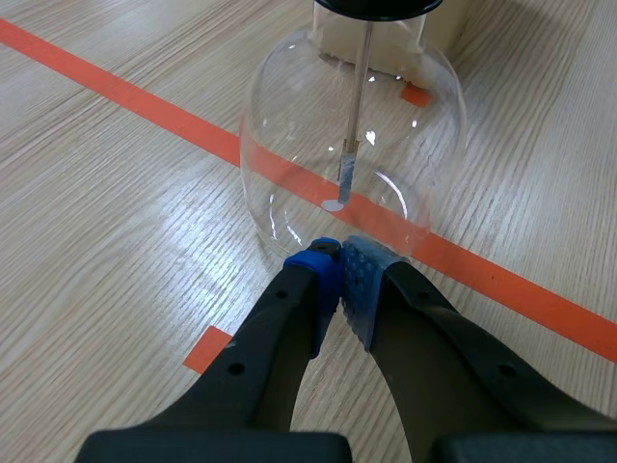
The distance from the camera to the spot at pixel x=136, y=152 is 225 mm.
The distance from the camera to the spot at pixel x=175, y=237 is 195 mm.
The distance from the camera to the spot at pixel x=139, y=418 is 150 mm.
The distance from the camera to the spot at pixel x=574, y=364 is 168 mm.
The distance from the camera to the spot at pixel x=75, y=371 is 159 mm.
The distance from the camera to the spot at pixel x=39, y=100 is 246 mm.
